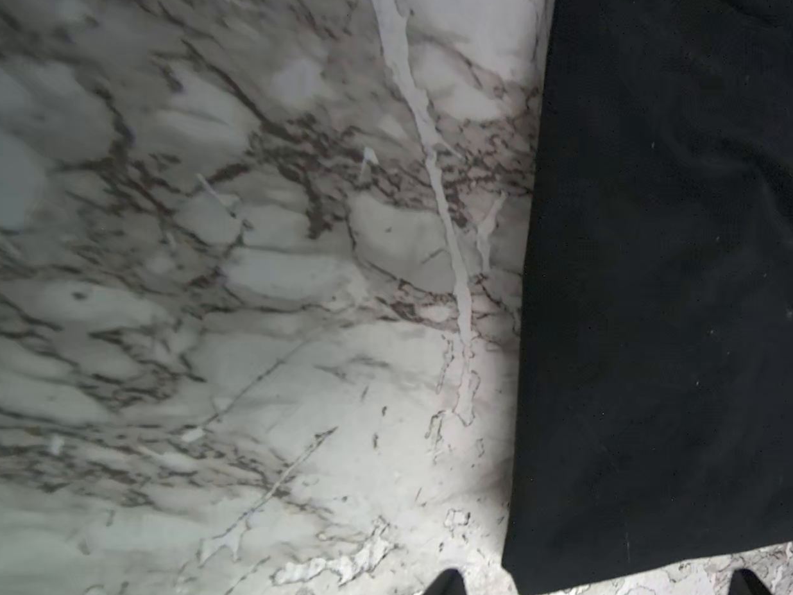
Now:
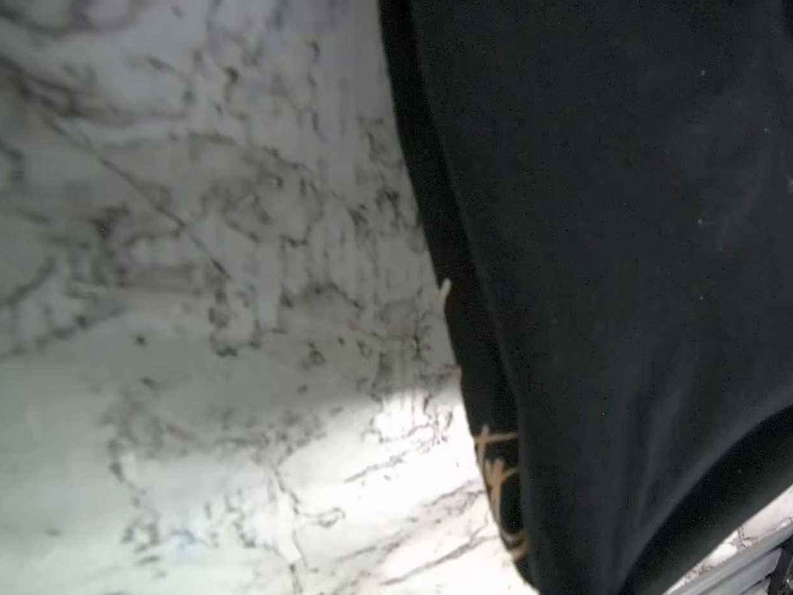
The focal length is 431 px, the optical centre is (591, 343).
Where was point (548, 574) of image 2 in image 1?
moved
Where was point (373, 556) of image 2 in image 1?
out of view
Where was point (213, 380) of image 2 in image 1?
out of view
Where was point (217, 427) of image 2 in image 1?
out of view
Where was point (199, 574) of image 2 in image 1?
out of view
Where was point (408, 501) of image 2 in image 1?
out of view
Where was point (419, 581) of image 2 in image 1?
out of view
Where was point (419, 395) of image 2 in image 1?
out of view
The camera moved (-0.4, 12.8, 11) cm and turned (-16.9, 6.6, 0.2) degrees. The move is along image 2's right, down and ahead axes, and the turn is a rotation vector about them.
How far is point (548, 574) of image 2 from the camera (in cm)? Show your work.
Match in image 1: it moved, so can't triangulate
Depth ≈ 8.7 cm
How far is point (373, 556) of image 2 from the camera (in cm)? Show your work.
Match in image 1: out of view, so can't triangulate
Depth ≈ 13.2 cm
